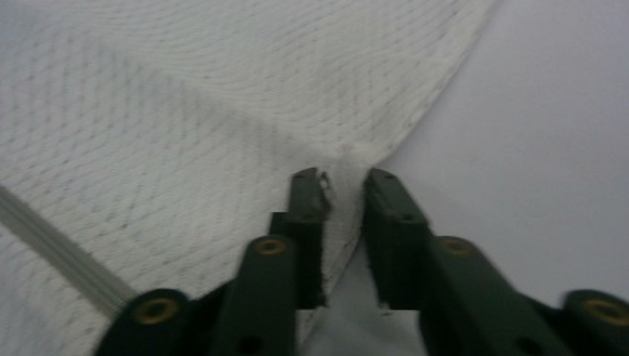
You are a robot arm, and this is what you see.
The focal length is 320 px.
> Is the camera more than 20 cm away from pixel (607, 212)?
no
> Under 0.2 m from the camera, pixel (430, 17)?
yes
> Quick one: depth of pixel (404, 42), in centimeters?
Somewhere near 14.2 cm.
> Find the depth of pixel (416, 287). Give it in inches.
About 2.9 in from the camera.
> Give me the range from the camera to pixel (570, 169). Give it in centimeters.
Depth: 11.5 cm.
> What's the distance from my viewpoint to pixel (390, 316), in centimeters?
Roughly 10.0 cm from the viewpoint.
